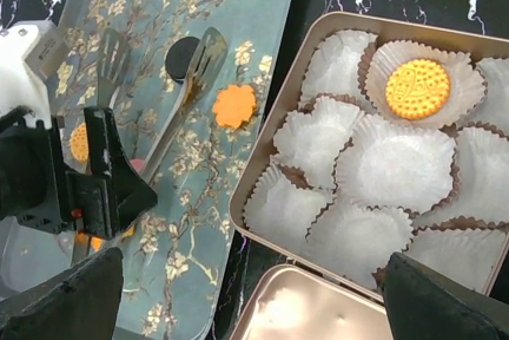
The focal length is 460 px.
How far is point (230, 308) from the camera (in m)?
0.39
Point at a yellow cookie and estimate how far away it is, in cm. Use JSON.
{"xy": [417, 91], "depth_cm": 34.9}
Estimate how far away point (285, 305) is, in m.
0.37
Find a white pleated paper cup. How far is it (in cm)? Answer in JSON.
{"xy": [396, 165], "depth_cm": 33.6}
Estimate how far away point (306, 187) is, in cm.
35.2
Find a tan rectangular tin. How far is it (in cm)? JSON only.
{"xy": [449, 39], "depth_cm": 31.8}
